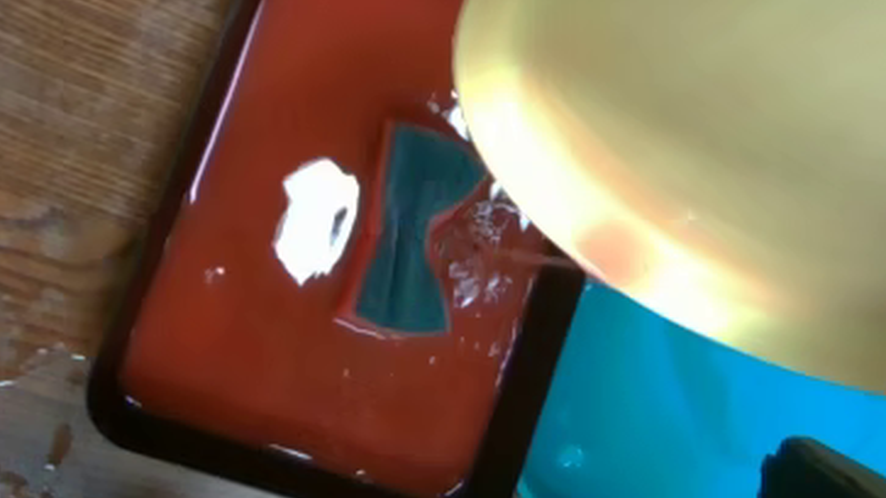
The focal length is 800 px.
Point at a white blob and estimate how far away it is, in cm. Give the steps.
Pixel: (320, 216)
Edge pixels: (305, 283), (327, 160)
Size in pixels = √((327 − 305)² + (283 − 160)²) = 125 px
Physical size ≈ 5.7 cm
Distance = focal length × physical size / size in pixels = 800 × 5.7 / 125 = 36.5 cm
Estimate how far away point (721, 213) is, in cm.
22.4
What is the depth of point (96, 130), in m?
0.35
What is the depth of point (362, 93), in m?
0.37
